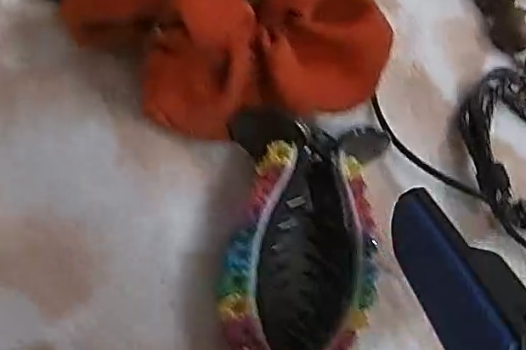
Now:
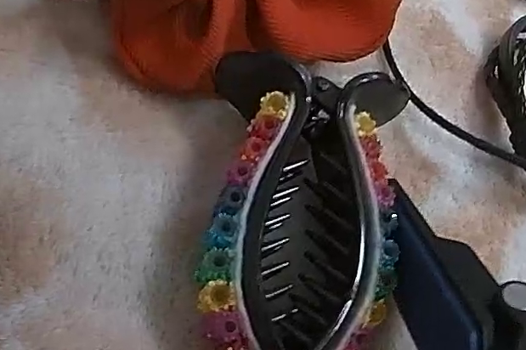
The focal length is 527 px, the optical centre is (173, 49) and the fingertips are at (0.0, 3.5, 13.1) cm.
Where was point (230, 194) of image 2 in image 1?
[244, 227]
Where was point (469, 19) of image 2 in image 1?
[446, 70]
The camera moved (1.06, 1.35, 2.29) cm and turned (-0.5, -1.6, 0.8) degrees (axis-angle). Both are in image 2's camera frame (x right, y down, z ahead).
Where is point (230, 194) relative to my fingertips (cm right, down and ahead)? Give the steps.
Match in image 1: (244, 227)
Lens distortion: too large to triangulate
Estimated depth ~ 9.9 cm
Right of the camera = (x - centre x) * depth / focal length = (230 - 173) * 9.9 / 527 = 1.1 cm
Down from the camera = (y - centre y) * depth / focal length = (194 - 49) * 9.9 / 527 = 2.7 cm
Offset = (right, down, depth) - fingertips = (1.1, 2.7, 9.9) - (0.0, 3.5, 13.1) = (1.1, -0.8, -3.2) cm
Would closing now pinch that exact spot? maybe
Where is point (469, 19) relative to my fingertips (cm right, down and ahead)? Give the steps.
Match in image 1: (446, 70)
Lens distortion: too large to triangulate
Estimated depth ~ 14.6 cm
Right of the camera ~ 9.3 cm
Down from the camera ~ -1.0 cm
Offset = (right, down, depth) - fingertips = (9.3, -1.0, 14.6) - (0.0, 3.5, 13.1) = (9.3, -4.5, 1.5) cm
Would closing now pinch that exact spot? no
